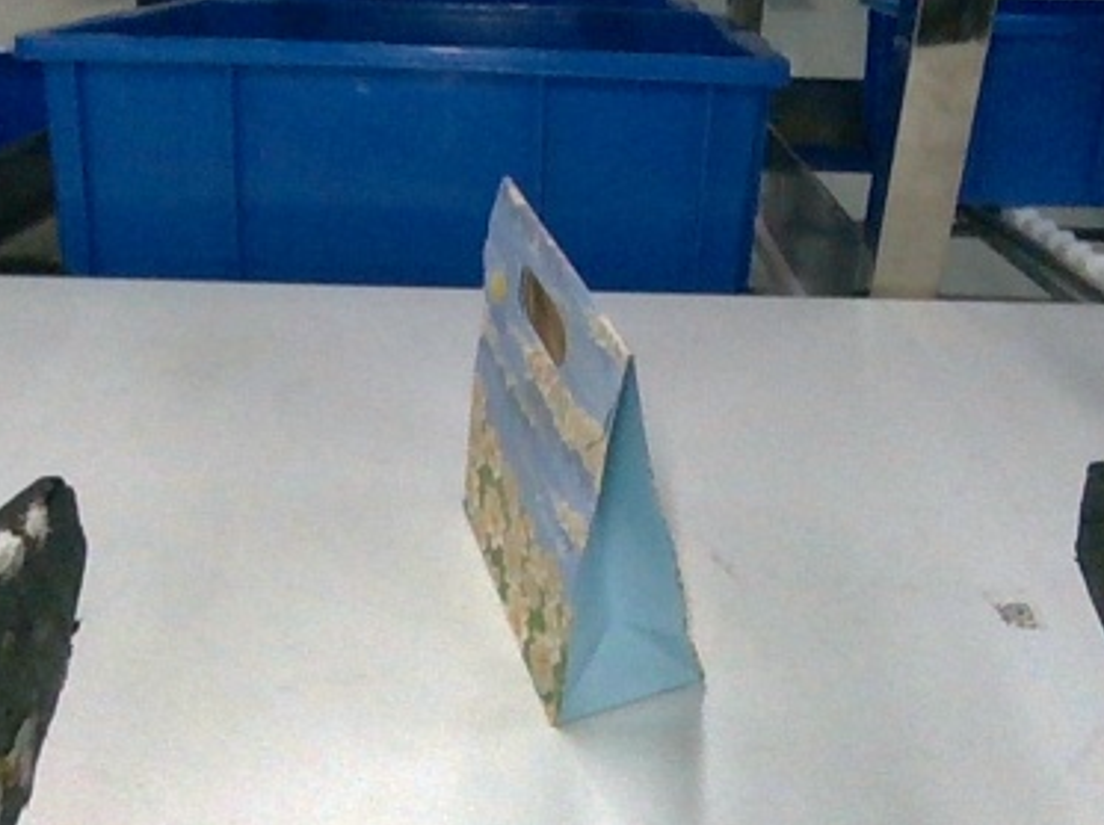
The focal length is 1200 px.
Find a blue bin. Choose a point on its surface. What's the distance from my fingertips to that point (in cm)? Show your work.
Where the fingertips would meet: at (598, 514), depth ≈ 10.0 cm
Blue bin: at (273, 137), depth ≈ 72.7 cm
Forward = object depth - fingertip depth = 72.7 - 10.0 = 62.7 cm
Right of the fingertips ≈ -14.2 cm
Down from the fingertips ≈ -8.8 cm
Total distance = sqrt(forward^2 + right^2 + down^2) = sqrt(62.7^2 + (-14.2)^2 + (-8.8)^2) = 64.9 cm
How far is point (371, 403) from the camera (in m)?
0.583
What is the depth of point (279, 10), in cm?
102.6
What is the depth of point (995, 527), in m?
0.504
